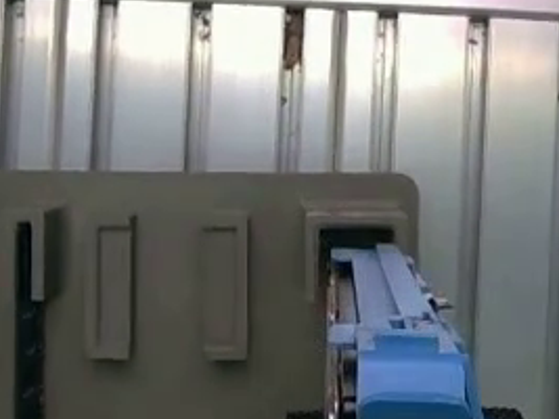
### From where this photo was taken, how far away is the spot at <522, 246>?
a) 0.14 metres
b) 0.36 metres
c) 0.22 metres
b) 0.36 metres

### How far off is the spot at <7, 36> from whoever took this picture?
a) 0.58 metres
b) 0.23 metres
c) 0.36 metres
c) 0.36 metres

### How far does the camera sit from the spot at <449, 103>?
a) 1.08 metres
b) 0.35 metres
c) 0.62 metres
b) 0.35 metres

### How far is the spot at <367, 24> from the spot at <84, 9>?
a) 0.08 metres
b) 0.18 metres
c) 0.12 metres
c) 0.12 metres

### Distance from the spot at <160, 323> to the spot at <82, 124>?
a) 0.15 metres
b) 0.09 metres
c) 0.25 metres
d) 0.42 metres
b) 0.09 metres

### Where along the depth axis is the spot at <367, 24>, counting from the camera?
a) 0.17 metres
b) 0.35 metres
b) 0.35 metres

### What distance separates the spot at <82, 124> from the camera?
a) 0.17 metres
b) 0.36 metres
b) 0.36 metres

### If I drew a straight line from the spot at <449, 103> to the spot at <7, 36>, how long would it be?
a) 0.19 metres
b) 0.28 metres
a) 0.19 metres

